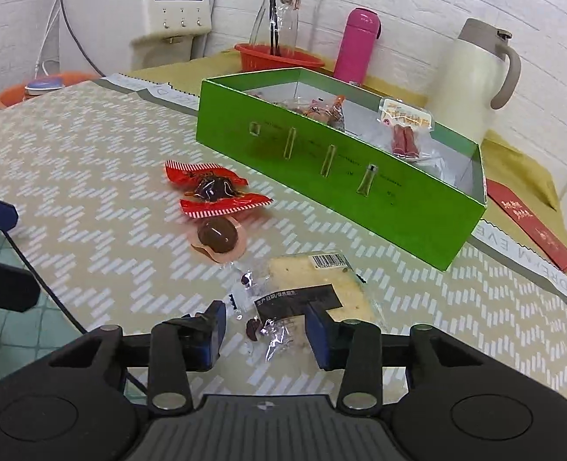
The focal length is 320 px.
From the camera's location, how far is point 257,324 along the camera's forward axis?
0.166 meters

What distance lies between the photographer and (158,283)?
0.180 metres

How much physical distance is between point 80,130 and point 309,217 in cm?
27.1

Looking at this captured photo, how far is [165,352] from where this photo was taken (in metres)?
0.075

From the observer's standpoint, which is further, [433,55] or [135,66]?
[135,66]

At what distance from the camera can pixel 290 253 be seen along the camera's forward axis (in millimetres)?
225

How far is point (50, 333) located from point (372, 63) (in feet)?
2.311

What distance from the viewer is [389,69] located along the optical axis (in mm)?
600

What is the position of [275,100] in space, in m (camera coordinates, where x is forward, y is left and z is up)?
(0.421, 0.010, 0.178)

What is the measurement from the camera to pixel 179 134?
332 millimetres

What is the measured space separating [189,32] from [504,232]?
0.759m

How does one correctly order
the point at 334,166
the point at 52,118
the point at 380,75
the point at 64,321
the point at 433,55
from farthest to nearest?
the point at 380,75
the point at 433,55
the point at 52,118
the point at 334,166
the point at 64,321

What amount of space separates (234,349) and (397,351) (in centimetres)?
9.8

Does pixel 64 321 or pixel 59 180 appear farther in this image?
pixel 59 180

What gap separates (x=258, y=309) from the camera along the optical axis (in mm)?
170

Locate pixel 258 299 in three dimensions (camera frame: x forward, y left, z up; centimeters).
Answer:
(17.7, 1.4, -3.8)

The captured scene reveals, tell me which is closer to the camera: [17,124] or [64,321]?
[64,321]

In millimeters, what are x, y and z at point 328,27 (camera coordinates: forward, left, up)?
(610, -104, 446)

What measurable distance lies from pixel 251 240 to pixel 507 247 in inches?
11.50

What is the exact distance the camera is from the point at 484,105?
0.448 m

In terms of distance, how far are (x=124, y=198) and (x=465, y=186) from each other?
0.355m

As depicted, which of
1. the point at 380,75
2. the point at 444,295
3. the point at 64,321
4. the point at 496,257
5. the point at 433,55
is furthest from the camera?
the point at 380,75

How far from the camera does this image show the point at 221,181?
24.7 cm
